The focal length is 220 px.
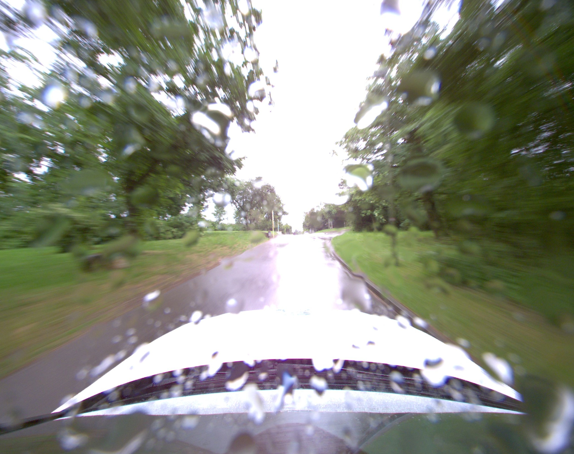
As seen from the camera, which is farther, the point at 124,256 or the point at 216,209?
the point at 216,209

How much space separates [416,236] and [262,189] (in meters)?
16.9

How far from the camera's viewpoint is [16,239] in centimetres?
1063

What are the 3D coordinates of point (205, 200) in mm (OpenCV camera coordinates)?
(-8452, -2716, 22727)

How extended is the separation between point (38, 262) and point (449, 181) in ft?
44.7

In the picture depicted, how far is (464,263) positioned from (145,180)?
11.1 metres

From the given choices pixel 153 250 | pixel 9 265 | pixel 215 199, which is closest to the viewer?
pixel 9 265

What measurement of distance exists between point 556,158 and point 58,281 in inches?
352

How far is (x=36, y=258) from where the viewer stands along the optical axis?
7562 mm

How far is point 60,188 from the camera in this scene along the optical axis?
1296cm

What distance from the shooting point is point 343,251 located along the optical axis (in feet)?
32.7

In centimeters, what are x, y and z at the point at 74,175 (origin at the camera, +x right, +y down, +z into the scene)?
(-1310, -317, 1359)

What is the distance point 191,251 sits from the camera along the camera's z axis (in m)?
9.77

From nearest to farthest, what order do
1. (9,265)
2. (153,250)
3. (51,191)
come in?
(9,265)
(153,250)
(51,191)

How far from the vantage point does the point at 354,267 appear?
6.84m

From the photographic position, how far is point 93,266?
5878 mm

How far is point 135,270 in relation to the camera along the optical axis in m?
6.11

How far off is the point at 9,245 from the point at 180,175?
8.77 meters

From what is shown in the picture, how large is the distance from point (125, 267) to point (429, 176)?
38.5ft

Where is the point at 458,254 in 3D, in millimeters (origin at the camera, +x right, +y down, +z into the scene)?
(3341, 534, 4215)

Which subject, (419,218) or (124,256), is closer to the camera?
(124,256)

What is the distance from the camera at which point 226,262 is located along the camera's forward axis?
9.14m

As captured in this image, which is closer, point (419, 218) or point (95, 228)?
point (95, 228)
